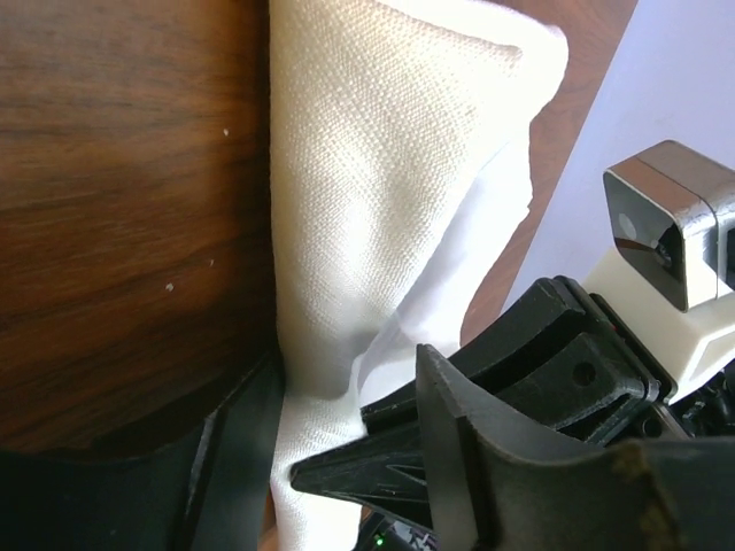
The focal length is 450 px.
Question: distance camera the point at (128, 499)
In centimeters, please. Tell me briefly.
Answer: 5.1 centimeters, roughly.

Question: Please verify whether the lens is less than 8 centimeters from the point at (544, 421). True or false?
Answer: false

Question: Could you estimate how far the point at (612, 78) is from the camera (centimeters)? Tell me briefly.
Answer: 47.1 centimeters from the camera.

